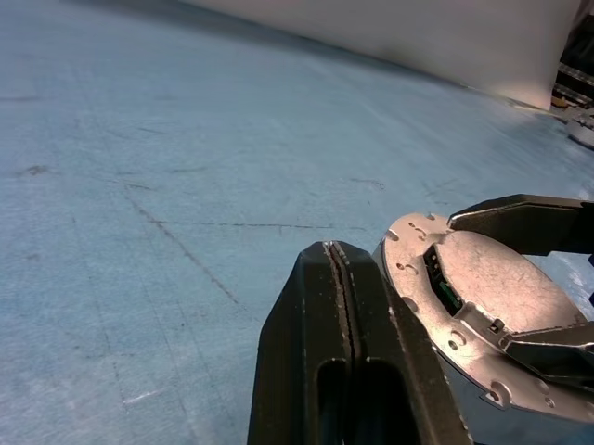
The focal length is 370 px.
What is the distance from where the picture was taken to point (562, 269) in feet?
0.88

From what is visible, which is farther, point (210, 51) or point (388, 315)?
point (210, 51)

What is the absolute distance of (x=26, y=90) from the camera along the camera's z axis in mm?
206

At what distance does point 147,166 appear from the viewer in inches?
7.49

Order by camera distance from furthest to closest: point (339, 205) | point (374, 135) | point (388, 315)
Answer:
point (374, 135) → point (339, 205) → point (388, 315)

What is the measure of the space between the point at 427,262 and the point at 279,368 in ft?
0.30

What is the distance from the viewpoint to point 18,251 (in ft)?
0.42

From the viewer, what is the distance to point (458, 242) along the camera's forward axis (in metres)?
0.14

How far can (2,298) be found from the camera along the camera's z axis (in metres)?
0.11

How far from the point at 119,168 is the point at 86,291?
7.8cm

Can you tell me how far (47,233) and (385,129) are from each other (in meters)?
0.32

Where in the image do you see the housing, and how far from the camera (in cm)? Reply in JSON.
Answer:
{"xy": [464, 386], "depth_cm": 10.5}

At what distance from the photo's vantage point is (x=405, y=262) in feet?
0.44

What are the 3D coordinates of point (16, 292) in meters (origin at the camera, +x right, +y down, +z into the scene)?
(-0.091, 0.021, 0.117)

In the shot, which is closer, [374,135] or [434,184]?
[434,184]

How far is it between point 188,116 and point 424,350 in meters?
0.23

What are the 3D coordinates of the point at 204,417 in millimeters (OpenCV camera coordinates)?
(-27, 57, 107)

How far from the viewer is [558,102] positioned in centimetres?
106.3
